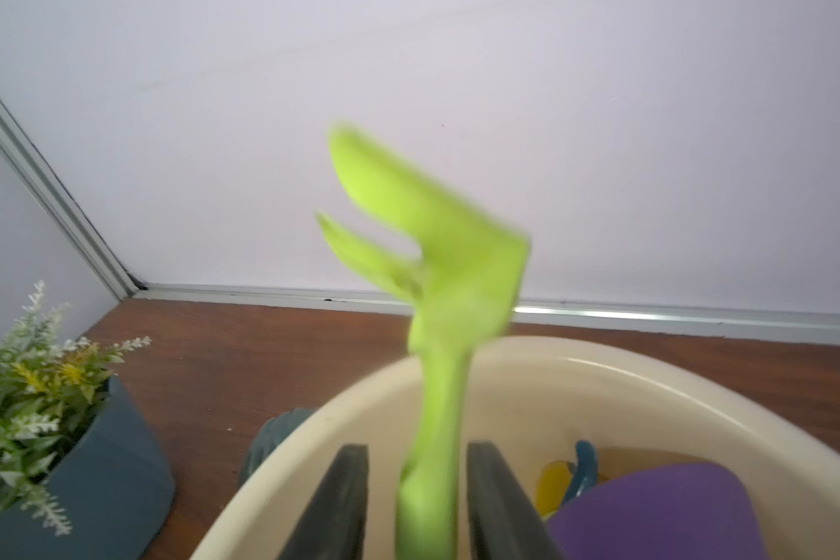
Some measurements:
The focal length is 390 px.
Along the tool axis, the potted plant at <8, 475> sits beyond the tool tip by 8 cm.
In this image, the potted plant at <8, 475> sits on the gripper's left.
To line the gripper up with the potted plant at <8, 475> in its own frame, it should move 24 cm to the left and 13 cm down.
